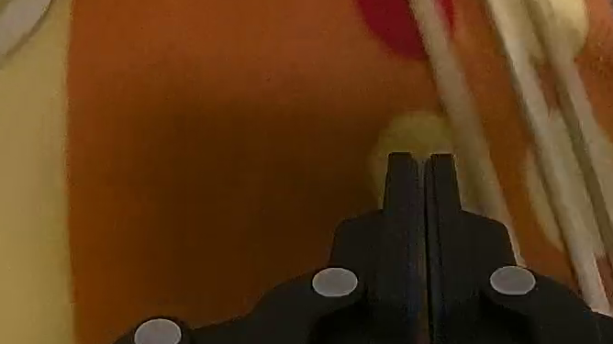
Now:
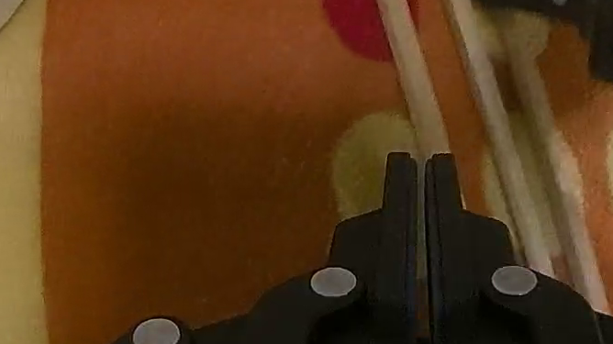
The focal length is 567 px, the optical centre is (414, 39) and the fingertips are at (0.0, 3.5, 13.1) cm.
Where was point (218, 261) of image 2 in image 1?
[252, 265]
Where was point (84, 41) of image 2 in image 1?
[110, 49]
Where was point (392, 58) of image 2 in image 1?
[426, 56]
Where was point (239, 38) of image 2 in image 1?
[270, 41]
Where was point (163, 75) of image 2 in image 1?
[193, 80]
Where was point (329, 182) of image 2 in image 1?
[367, 182]
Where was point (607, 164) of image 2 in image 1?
out of view
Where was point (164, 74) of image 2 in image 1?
[194, 79]
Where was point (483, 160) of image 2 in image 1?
[525, 158]
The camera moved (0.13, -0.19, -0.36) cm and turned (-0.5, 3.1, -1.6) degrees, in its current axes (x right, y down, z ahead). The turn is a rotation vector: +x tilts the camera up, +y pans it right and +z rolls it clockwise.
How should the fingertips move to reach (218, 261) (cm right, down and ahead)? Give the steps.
Match in image 1: (252, 265)
Lens distortion: too large to triangulate
Depth by eye ≈ 11.8 cm
Right of the camera ≈ -4.5 cm
Down from the camera ≈ 5.1 cm
Offset = (right, down, depth) - fingertips = (-4.5, 5.1, 11.8) - (0.0, 3.5, 13.1) = (-4.5, 1.6, -1.3) cm
Between the fingers? maybe
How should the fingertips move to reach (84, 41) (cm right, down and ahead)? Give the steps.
Match in image 1: (110, 49)
Lens distortion: too large to triangulate
Depth by eye ≈ 12.7 cm
Right of the camera ≈ -8.4 cm
Down from the camera ≈ 0.1 cm
Offset = (right, down, depth) - fingertips = (-8.4, 0.1, 12.7) - (0.0, 3.5, 13.1) = (-8.4, -3.4, -0.4) cm
Between the fingers? no
